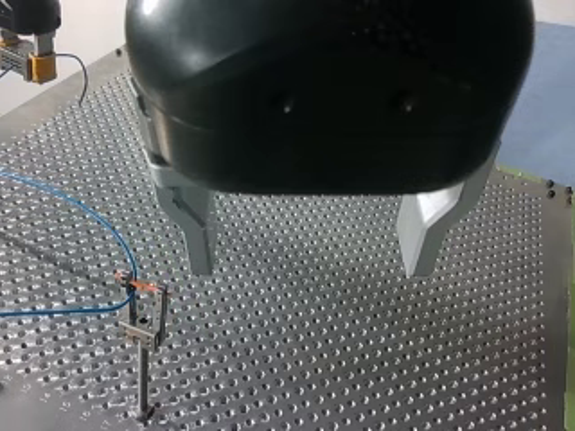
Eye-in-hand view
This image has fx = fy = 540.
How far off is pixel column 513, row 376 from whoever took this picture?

0.580 m.

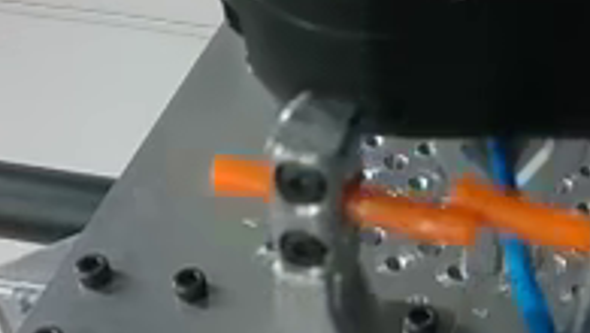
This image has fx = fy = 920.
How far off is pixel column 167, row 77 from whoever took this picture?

1.604 m.

